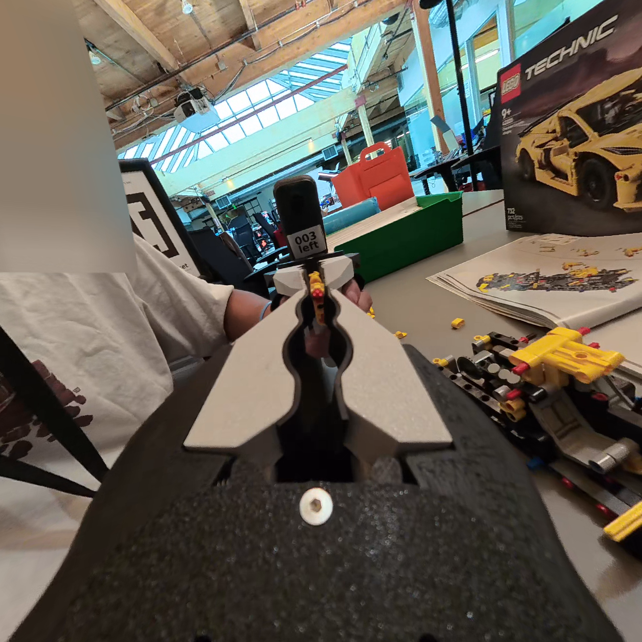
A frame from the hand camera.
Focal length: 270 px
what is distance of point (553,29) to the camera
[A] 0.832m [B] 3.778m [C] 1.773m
B
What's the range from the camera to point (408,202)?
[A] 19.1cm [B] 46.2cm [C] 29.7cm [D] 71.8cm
D
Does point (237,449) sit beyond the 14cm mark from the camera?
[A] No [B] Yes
A
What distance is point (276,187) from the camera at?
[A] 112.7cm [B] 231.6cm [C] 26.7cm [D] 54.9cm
C
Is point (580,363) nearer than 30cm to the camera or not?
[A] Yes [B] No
A
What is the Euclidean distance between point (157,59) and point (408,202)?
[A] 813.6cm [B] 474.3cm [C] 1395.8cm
B
